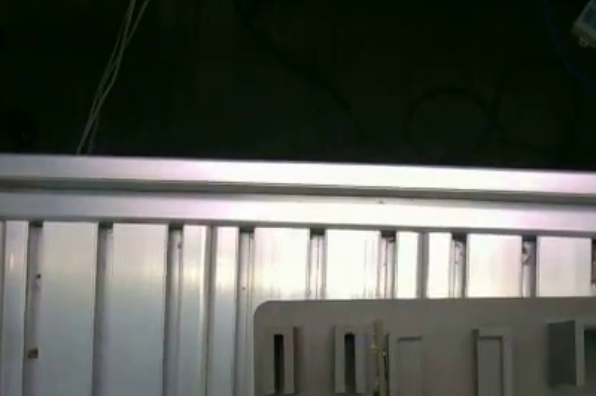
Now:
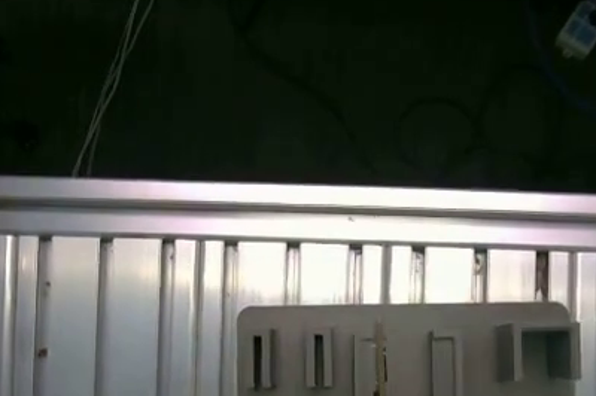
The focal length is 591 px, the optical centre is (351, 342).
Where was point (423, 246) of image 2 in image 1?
[465, 233]
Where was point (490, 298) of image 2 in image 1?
[540, 292]
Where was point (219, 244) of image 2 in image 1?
[233, 231]
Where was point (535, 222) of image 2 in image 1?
[590, 206]
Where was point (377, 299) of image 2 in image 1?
[413, 293]
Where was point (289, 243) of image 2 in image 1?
[313, 229]
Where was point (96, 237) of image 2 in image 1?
[93, 222]
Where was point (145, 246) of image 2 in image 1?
[149, 233]
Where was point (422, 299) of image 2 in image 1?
[463, 294]
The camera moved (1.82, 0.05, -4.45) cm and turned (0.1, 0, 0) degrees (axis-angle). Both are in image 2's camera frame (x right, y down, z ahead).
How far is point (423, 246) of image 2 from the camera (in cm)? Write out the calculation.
Match in image 1: (465, 233)
Lens distortion: small
With the camera's turn undone = (465, 233) rotated by (-0.1, 0, 0) degrees = (465, 234)
Parallax in x = 465 - 423 = 42 px
Pixels from centre = 465 - 351 = 114 px
Depth = (focal length * move right - pixels from centre * move ahead) / parallax = (591 * 1.82 - 114 * (-4.45)) / 42 = (1075.62 - (-507.3)) / 42 = 1582.92 / 42 = 37.7 cm
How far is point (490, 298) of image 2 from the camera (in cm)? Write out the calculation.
Match in image 1: (540, 292)
Lens distortion: small
With the camera's turn undone = (540, 292) rotated by (-0.1, 0, 0) degrees = (540, 293)
Parallax in x = 540 - 490 = 50 px
Pixels from centre = 540 - 351 = 189 px
Depth = (focal length * move right - pixels from centre * move ahead) / parallax = (591 * 1.82 - 189 * (-4.45)) / 50 = (1075.62 - (-841.05)) / 50 = 1916.67 / 50 = 38.3 cm
